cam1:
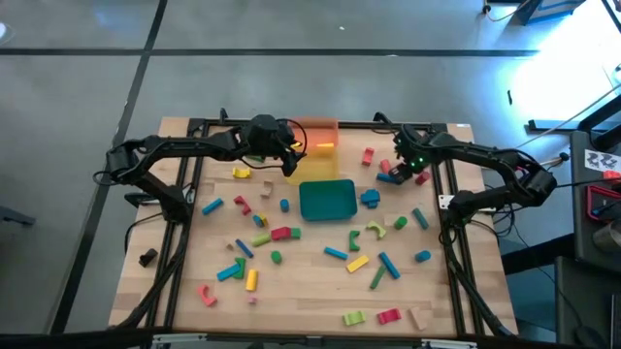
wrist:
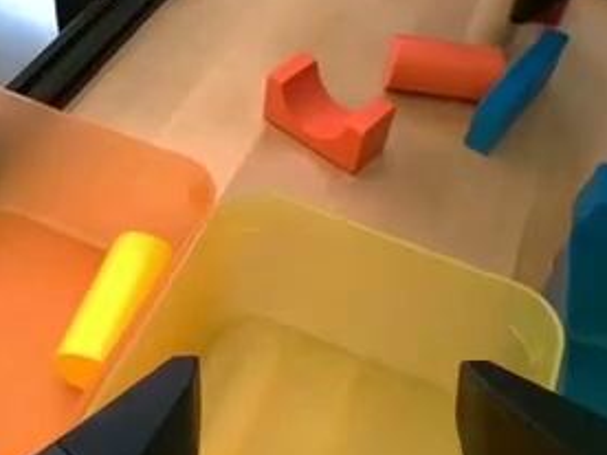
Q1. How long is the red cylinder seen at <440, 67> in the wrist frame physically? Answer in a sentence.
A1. The estimated length of the red cylinder seen at <440, 67> in the wrist frame is 60 millimeters.

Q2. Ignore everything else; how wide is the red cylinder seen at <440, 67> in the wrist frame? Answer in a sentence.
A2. In reality, the red cylinder seen at <440, 67> in the wrist frame is 29 millimeters wide.

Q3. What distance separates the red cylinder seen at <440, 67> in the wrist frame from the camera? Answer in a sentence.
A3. The picture puts the red cylinder seen at <440, 67> in the wrist frame at a depth of 386 millimeters.

